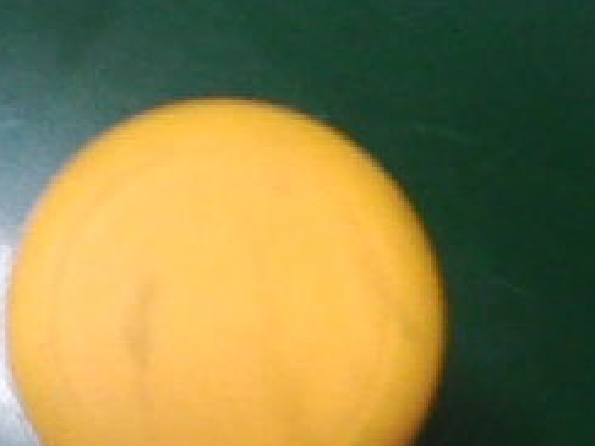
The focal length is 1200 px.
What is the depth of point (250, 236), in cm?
11.1
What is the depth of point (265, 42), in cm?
18.2
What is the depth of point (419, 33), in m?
0.182
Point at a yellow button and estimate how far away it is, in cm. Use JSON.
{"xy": [228, 319], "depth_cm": 10.9}
